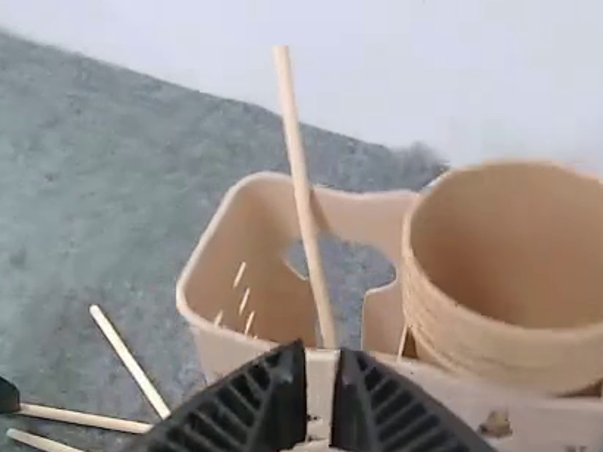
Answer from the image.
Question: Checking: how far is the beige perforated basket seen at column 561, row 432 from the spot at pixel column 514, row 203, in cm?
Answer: 7.9 cm

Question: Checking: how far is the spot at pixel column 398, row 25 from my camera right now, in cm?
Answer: 43.4 cm

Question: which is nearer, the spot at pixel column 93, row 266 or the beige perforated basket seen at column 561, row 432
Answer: the beige perforated basket seen at column 561, row 432

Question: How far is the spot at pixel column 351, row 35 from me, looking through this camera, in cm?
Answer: 45.8 cm

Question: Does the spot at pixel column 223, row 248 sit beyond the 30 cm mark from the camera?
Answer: no

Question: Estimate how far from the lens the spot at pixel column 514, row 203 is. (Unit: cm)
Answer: 23.2 cm

